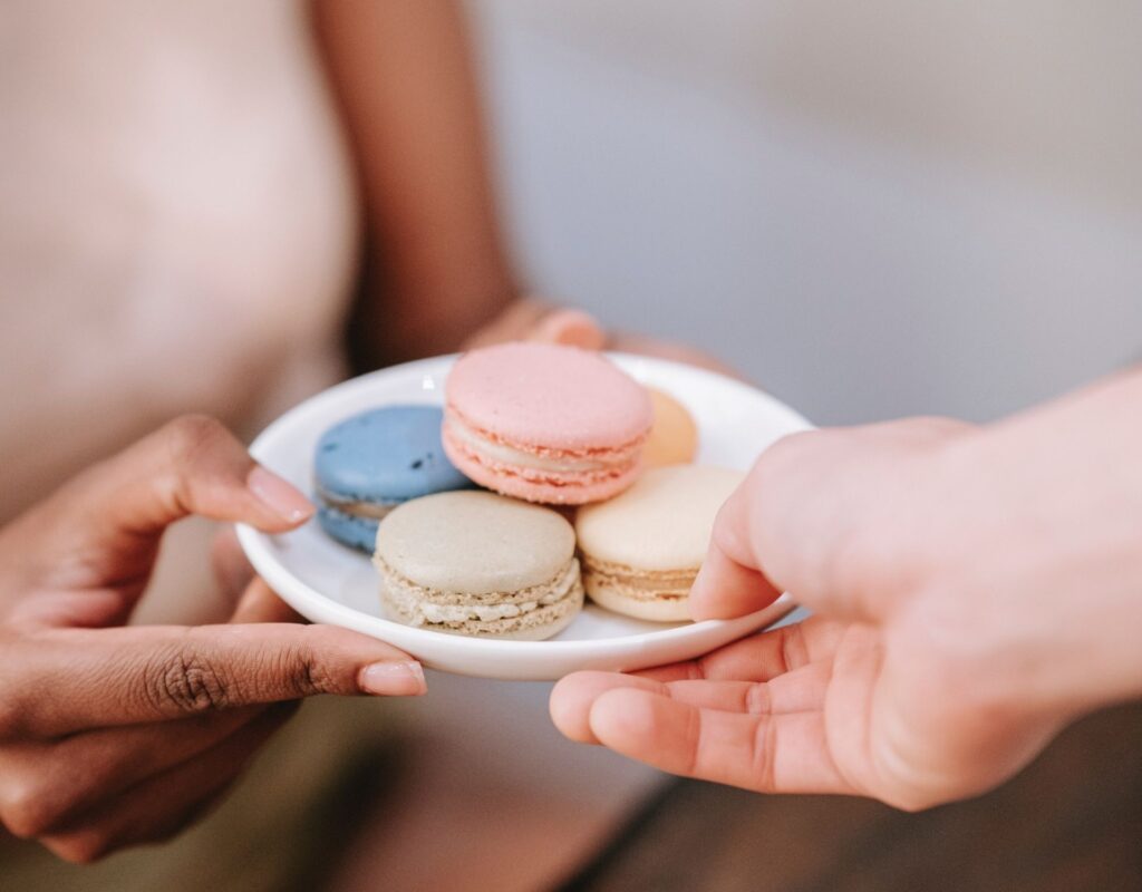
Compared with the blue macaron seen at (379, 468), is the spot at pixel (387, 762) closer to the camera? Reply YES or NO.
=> NO
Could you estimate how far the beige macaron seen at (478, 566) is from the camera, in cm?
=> The depth is 32.0 centimeters.
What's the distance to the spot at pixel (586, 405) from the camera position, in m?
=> I'd say 0.349 meters.
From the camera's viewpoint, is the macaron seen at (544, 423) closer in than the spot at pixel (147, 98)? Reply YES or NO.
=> YES
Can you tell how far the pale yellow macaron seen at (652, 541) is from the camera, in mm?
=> Close to 334 millimeters.
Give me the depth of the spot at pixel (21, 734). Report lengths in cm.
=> The spot at pixel (21, 734) sits about 33.1 centimeters away.
